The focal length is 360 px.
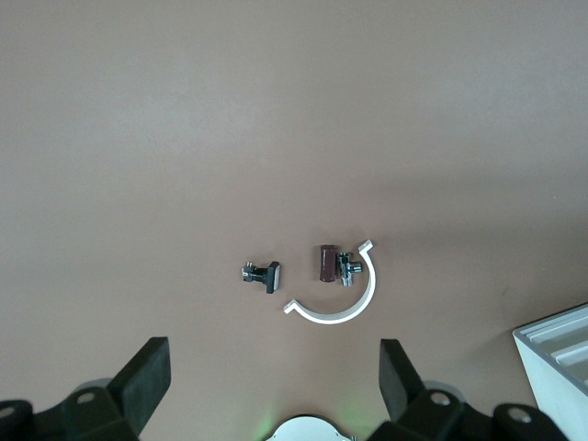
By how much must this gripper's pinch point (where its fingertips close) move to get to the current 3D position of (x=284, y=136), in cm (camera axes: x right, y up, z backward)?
(-1.1, 20.8, -42.8)

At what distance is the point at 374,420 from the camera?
71.0cm

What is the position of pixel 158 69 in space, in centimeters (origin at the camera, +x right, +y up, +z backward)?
(-22.4, 25.1, -57.2)

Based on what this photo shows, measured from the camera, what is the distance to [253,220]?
0.625 m

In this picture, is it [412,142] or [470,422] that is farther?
[412,142]

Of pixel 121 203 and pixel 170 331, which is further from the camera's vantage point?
pixel 170 331

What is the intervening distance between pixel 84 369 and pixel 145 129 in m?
0.488

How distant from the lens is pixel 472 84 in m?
0.568

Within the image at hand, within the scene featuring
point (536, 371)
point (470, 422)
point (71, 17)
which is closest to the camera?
point (470, 422)

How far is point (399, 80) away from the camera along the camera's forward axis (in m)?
0.569

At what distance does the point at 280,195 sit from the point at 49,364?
57.1 cm

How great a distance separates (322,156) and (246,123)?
138 millimetres

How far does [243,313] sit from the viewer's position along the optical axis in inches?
26.17

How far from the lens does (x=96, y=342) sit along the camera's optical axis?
68.4 centimetres

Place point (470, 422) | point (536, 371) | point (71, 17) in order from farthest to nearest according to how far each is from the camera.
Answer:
1. point (536, 371)
2. point (71, 17)
3. point (470, 422)

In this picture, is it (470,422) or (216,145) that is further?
(216,145)

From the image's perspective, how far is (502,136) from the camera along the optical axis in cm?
58.5

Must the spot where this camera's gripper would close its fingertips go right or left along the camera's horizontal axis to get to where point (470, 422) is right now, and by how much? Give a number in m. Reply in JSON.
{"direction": "right", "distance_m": 0.060}

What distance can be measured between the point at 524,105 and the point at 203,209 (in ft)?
1.838

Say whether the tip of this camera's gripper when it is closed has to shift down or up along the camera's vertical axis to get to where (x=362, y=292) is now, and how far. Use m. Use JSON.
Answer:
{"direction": "down", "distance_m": 0.062}

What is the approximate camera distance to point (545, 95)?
56.9 centimetres

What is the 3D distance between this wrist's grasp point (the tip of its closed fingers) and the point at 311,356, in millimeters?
552

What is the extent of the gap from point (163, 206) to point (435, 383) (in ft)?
2.015

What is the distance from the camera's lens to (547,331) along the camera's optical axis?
63.3cm

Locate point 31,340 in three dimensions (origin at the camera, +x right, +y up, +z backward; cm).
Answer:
(-51.5, -22.5, -68.5)

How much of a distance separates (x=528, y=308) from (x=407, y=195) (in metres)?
0.317

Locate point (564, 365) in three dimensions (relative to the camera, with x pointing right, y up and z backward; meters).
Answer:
(0.433, -0.228, -0.572)
